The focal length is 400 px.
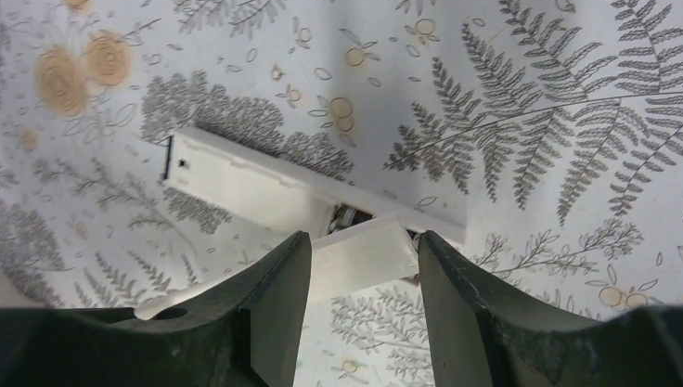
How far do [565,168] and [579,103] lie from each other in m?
0.027

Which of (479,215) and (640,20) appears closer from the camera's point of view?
(640,20)

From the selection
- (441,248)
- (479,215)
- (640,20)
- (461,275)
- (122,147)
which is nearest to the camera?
(461,275)

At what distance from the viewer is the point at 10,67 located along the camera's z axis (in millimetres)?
259

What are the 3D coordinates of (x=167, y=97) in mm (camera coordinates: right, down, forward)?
(-95, -52, 225)

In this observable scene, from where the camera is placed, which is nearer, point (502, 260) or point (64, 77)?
point (502, 260)

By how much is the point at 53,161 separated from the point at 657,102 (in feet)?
1.089

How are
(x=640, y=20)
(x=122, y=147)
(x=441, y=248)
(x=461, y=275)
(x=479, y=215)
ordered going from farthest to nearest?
(x=122, y=147) > (x=479, y=215) > (x=640, y=20) > (x=441, y=248) > (x=461, y=275)

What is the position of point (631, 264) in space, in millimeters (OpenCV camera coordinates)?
(126, 31, 165)

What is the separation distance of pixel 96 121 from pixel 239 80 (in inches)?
4.10

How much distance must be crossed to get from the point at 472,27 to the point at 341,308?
156mm

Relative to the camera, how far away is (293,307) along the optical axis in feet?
0.383

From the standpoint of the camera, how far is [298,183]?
0.185m

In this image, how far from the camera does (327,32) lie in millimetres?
185

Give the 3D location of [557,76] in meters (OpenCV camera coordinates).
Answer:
(0.088, -0.047, 0.157)

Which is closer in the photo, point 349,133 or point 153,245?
point 349,133

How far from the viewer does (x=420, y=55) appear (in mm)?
173

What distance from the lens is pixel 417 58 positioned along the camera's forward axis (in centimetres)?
17.4

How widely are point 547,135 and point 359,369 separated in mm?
161

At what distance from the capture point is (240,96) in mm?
209

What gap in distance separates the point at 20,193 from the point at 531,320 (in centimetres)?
33.7

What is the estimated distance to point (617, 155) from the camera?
156mm

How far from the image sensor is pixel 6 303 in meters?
0.308
